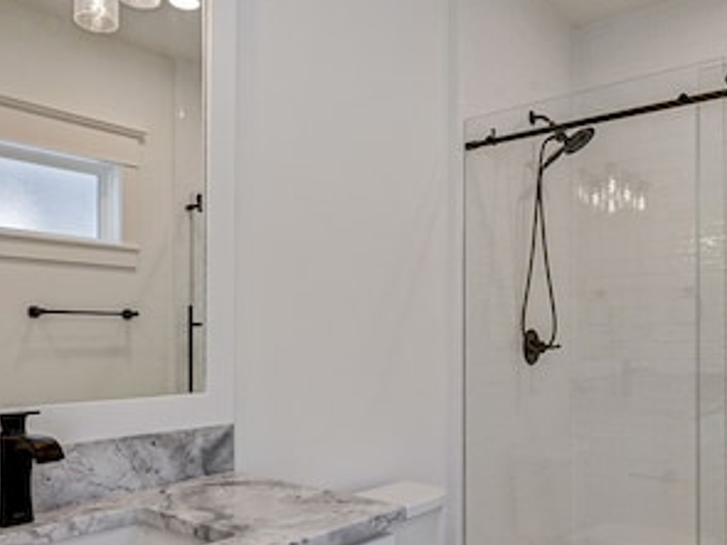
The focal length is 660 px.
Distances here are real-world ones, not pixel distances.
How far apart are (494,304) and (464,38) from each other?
97 cm

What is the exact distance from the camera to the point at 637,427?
2.59 metres

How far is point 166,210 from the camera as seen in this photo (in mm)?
1578

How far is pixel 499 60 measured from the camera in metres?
2.65

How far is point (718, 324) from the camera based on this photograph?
2.18 meters

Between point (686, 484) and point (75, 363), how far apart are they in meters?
2.15

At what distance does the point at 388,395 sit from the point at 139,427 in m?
0.85

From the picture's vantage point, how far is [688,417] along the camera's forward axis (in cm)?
239

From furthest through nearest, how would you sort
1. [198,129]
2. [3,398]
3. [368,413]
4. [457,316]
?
[457,316] > [368,413] > [198,129] > [3,398]

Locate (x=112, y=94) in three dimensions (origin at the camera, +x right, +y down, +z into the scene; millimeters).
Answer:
(-550, -384, 1538)

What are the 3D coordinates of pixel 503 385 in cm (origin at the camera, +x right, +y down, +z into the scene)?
(54, 44, 250)

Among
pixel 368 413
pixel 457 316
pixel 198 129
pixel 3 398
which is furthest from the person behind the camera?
pixel 457 316

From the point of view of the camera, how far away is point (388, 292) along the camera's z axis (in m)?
2.11

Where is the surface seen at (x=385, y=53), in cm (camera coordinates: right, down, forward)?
(8, -68, 217)

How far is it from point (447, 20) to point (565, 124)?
575 mm

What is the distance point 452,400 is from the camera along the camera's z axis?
2.34 metres

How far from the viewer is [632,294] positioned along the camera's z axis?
256 centimetres

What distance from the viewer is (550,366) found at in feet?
8.87

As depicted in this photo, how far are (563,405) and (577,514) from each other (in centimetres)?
47

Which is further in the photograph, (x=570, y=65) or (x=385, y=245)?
(x=570, y=65)

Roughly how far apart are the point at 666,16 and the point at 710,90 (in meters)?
0.93

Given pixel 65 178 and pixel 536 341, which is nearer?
pixel 65 178

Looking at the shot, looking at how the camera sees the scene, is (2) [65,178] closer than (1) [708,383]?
Yes
